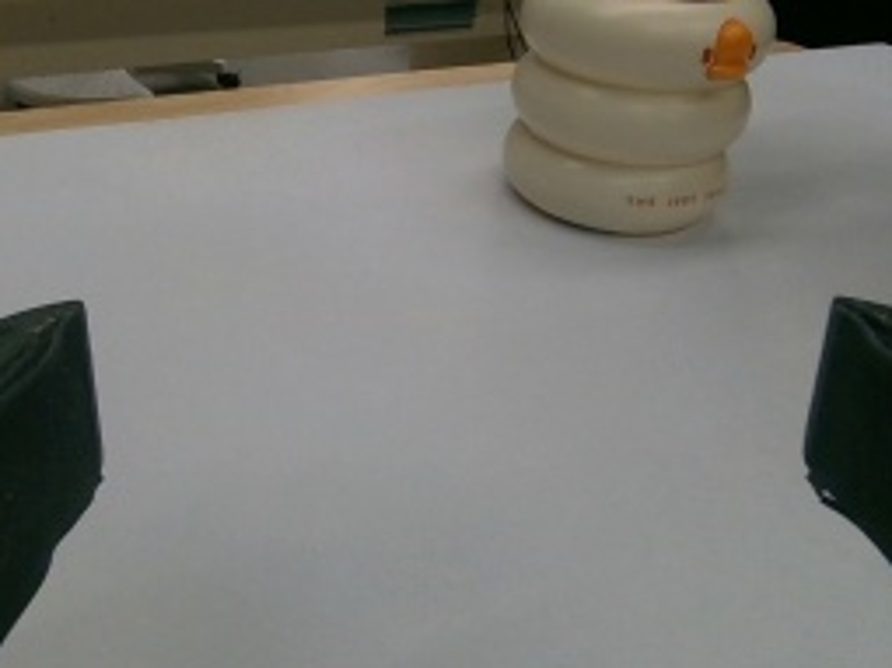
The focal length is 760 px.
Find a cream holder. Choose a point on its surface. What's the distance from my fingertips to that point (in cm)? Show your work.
Where the fingertips would meet: at (437, 326), depth ≈ 11.2 cm
Cream holder: at (638, 64), depth ≈ 28.7 cm
Forward = object depth - fingertip depth = 28.7 - 11.2 = 17.5 cm
Right of the fingertips ≈ 9.3 cm
Down from the fingertips ≈ -8.9 cm
Straight-line distance = √(forward² + right² + down²) = √(17.5² + 9.3² + (-8.9)²) = 21.7 cm
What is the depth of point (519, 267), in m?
0.31
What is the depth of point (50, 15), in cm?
131.4
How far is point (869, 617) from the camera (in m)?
0.18
